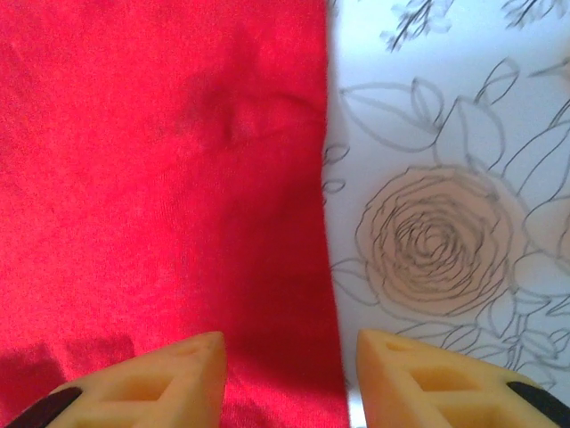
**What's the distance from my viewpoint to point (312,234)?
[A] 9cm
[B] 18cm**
A

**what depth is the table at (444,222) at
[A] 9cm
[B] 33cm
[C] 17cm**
A

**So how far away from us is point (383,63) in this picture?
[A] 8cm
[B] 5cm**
A

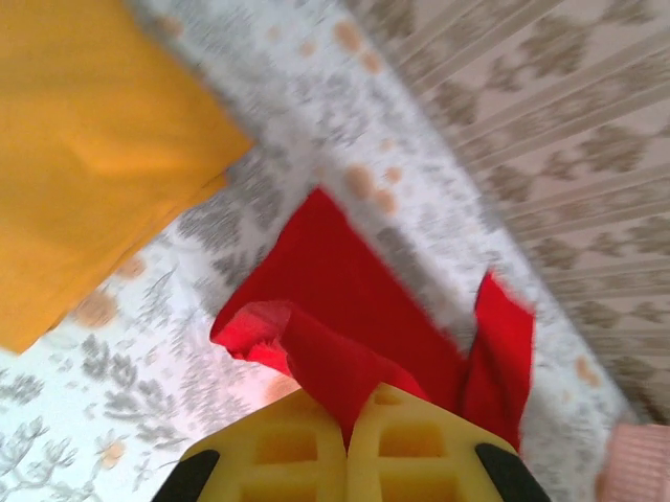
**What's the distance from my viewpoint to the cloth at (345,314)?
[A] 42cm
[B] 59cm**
A

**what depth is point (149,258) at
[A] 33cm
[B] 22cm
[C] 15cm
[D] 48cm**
A

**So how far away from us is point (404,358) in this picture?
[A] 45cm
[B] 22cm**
A

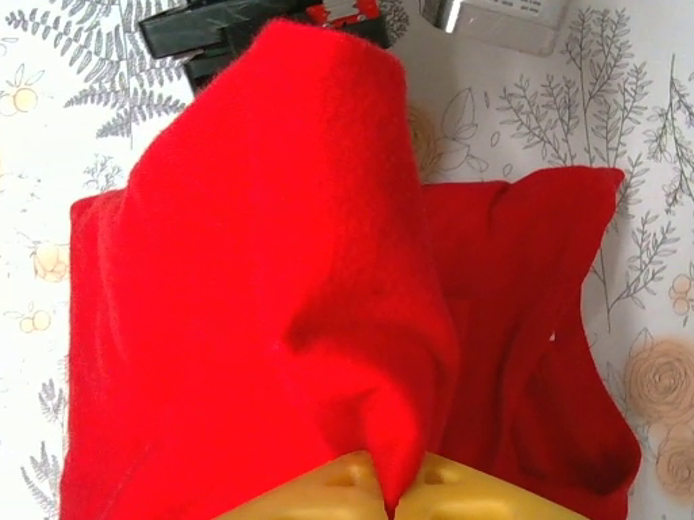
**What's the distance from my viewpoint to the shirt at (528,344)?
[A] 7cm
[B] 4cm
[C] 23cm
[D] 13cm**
C

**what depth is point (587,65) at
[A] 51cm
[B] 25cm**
B

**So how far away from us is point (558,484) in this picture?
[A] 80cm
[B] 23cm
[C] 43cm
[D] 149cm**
B

